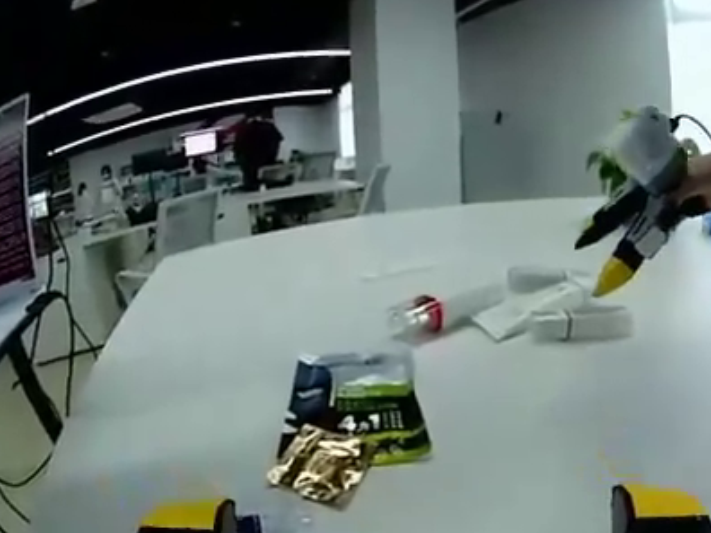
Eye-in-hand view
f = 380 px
### What's the camera depth reading for pixel (492, 85), in m? Digits only.
3.44

### Find the distance between pixel (491, 4) and the camera. Report lengths in m. Digits only.
3.23

### How far into the scene is pixel (512, 151), counting from the camera, in m? Digits only.
3.36

### Is pixel (561, 88) less than 1m from the camera?
no

### What's the range from the camera to pixel (340, 307), in m? Digits only.
0.54

### Pixel (277, 465) vs pixel (421, 110): is the first one farther from the camera?
no

### How much is the distance from pixel (492, 85) to pixel (340, 307), in m? Digits only.
3.76

